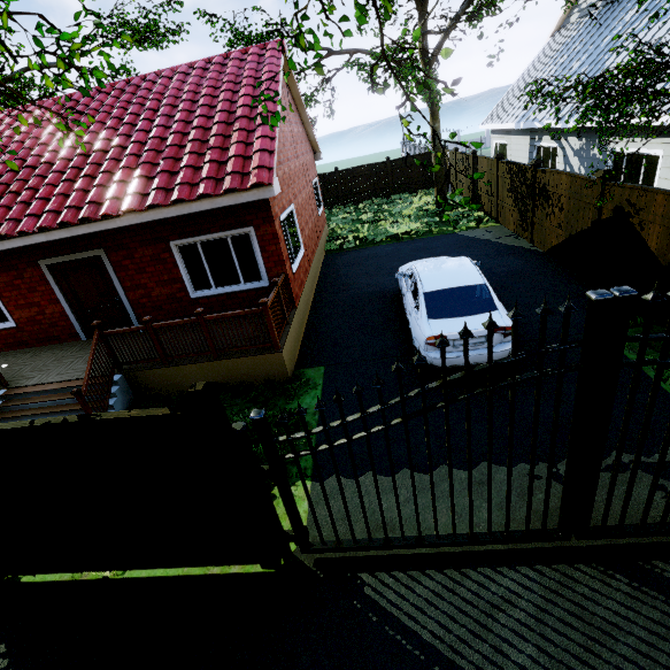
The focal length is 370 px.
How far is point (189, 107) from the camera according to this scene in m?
9.05

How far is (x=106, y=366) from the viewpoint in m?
7.35

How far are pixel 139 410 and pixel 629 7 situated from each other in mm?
18282

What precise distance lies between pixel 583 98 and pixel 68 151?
35.9 feet

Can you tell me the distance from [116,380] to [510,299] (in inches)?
355

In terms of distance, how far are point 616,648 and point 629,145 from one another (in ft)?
36.7

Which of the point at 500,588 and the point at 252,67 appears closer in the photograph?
the point at 500,588

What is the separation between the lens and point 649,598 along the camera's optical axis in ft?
11.8

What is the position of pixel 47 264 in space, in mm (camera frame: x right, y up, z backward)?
(-6981, 1712, -8766)

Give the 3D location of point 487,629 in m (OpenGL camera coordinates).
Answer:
(1.45, -2.79, -3.61)

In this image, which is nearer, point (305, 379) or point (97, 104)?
point (305, 379)

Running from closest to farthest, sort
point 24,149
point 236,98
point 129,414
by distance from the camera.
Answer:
point 129,414 < point 236,98 < point 24,149

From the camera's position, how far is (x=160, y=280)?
346 inches

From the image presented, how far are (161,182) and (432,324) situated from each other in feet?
20.4

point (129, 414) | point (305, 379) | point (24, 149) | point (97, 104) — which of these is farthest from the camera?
point (97, 104)

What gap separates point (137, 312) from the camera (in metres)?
9.25

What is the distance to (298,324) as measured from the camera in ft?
29.2

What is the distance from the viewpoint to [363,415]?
3402 millimetres

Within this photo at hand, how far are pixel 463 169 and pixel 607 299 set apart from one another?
18409 mm

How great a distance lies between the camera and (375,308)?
32.3 feet

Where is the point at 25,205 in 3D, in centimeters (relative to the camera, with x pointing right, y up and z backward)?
(-708, 298, -821)

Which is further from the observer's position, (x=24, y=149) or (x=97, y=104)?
(x=97, y=104)

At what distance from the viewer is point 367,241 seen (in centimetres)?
1541
